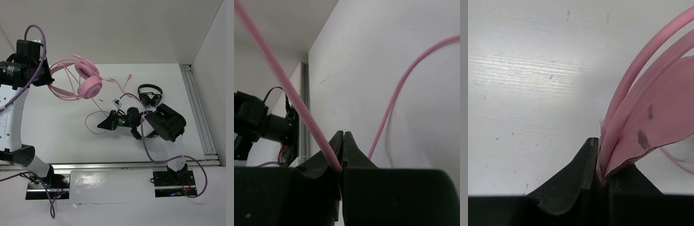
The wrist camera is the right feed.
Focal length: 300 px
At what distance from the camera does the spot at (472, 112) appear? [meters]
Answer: The depth is 0.502 m.
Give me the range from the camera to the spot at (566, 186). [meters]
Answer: Its depth is about 0.088 m.
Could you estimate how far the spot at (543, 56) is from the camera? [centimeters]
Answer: The spot at (543, 56) sits about 49.3 cm away.
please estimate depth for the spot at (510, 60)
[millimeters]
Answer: That's 494 mm.
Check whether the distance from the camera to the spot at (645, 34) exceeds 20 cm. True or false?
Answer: true
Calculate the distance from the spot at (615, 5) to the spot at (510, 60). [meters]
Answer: Straight line: 0.192 m.
